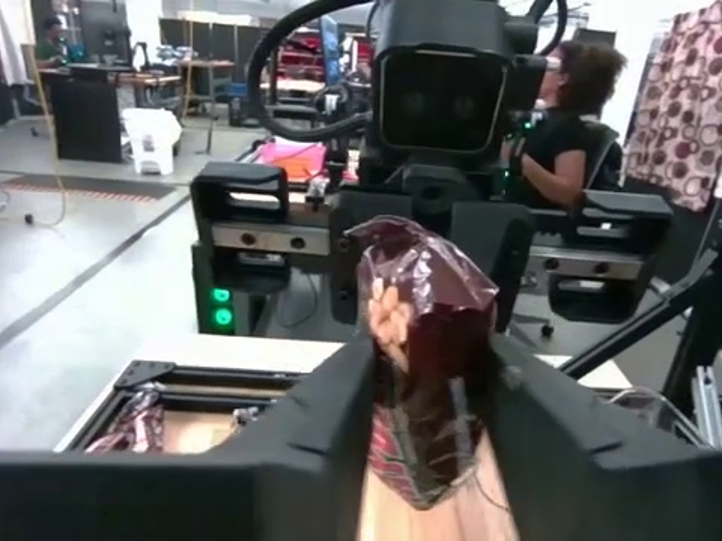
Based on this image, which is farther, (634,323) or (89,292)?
(89,292)

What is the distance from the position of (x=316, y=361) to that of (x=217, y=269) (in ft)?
1.778

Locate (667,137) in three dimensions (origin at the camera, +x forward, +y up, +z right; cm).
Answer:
(304.2, 86.7, 199.2)

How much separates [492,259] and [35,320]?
113.80 inches

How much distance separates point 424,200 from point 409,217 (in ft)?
0.045

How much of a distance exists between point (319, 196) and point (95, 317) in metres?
1.638

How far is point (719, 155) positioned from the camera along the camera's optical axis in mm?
2625

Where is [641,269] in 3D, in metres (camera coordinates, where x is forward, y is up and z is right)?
(0.187, 0.000, 0.112)

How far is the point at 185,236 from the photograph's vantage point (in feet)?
12.023

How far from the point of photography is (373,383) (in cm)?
9.6

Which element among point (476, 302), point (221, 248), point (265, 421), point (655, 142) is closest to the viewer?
point (265, 421)

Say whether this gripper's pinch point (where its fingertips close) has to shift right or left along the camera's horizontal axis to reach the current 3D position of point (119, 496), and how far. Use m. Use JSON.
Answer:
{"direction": "left", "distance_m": 0.034}

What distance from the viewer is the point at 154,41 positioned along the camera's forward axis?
519.0 cm

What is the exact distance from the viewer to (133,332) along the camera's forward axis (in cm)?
245.9

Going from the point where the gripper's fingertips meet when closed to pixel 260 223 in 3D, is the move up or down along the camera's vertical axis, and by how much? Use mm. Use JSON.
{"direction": "up", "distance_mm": 39}

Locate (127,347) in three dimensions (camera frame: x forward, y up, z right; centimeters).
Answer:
(233.1, -36.3, -109.1)

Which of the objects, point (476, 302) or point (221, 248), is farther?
point (221, 248)

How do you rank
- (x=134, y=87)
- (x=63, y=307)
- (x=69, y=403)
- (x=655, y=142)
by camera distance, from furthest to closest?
(x=134, y=87), (x=655, y=142), (x=63, y=307), (x=69, y=403)

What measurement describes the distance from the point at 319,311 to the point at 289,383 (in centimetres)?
175.8

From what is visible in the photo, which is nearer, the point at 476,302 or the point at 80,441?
the point at 476,302

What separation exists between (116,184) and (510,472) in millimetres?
5384

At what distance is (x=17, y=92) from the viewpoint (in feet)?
17.761

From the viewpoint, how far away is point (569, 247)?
0.635 feet

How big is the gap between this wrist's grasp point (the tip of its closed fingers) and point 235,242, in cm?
12.0

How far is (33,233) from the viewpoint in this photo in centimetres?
355.0

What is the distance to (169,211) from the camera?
4.213 m

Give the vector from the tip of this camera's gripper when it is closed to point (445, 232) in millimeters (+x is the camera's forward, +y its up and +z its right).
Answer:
(80, 35, 17)
